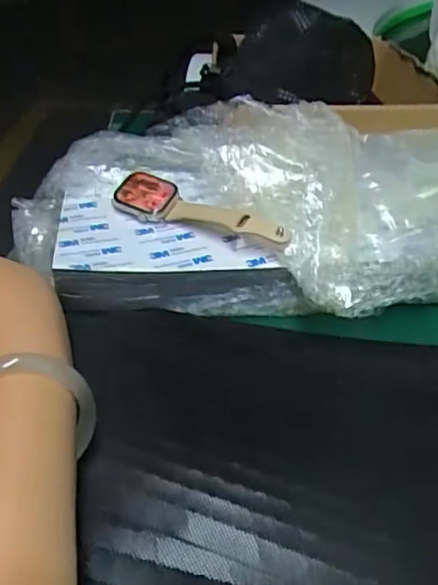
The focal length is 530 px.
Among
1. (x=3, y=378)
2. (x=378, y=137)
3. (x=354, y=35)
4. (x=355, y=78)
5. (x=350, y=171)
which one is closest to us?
(x=3, y=378)

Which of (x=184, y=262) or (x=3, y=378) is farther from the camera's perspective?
(x=184, y=262)

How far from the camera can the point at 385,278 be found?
12.71 inches

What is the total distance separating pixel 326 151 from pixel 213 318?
0.136 metres

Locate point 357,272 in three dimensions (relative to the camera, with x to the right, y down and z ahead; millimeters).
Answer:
(86, -12, 331)

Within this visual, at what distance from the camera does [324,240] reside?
33.2 cm

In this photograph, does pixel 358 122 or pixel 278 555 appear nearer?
pixel 278 555

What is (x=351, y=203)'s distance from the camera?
36.4cm

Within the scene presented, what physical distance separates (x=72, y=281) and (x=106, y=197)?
0.084 meters

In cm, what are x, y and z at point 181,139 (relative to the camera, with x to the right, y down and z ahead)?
(-2.7, -11.3, 38.9)

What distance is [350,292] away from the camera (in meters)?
0.324

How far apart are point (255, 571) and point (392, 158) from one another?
0.298 m

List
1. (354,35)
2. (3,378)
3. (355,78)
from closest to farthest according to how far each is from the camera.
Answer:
1. (3,378)
2. (354,35)
3. (355,78)

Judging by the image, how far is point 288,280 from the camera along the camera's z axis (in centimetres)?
33.7

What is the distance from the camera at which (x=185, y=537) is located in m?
0.232

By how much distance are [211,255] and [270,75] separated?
0.735 ft

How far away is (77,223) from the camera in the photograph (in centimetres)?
35.7

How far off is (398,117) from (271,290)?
0.190m

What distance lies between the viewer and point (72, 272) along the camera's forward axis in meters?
0.318

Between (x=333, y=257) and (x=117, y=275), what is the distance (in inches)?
5.28

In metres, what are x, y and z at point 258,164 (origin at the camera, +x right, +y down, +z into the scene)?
(0.028, -0.091, 0.376)

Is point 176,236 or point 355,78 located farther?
point 355,78

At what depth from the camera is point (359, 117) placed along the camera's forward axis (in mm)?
415
